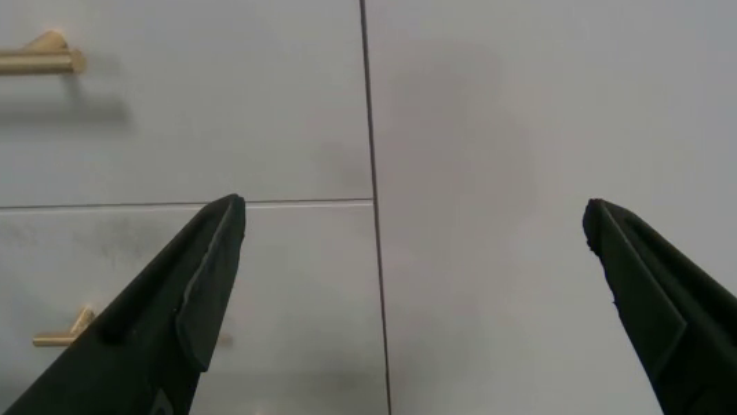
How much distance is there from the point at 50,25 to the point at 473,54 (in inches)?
8.25

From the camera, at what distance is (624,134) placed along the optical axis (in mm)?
264

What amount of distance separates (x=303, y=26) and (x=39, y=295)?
33.0 centimetres

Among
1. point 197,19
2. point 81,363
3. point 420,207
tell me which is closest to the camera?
point 81,363

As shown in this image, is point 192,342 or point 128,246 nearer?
point 192,342

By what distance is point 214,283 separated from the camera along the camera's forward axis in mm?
99

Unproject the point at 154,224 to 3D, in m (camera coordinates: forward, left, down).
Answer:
(0.320, 0.149, 0.012)

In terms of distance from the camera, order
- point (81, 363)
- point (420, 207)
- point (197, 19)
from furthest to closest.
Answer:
point (420, 207) → point (197, 19) → point (81, 363)

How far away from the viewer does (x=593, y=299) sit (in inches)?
14.75

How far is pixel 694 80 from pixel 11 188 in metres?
0.417

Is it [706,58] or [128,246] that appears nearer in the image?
[706,58]

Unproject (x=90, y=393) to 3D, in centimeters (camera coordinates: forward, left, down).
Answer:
(6.5, 4.0, 2.7)

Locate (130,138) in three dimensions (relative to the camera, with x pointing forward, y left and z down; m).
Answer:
(0.272, 0.141, -0.041)

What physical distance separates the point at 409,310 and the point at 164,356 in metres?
0.329

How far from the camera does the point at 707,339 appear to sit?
0.237 ft

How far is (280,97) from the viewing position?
0.254 meters

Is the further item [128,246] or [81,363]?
[128,246]

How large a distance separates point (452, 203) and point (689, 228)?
0.177 metres

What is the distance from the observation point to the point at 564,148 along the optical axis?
27.3 cm

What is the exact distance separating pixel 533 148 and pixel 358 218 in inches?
4.87

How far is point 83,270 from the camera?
357 mm

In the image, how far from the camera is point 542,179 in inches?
11.44

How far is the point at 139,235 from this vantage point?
0.328m
